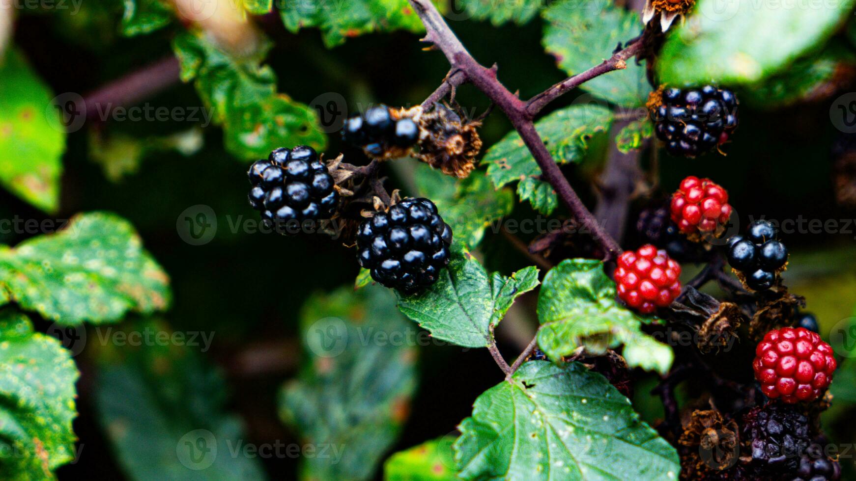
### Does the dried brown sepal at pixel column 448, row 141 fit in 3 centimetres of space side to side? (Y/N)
Y

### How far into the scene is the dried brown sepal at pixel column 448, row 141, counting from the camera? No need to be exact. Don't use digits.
fifteen centimetres

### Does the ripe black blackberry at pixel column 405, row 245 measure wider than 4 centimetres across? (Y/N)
N

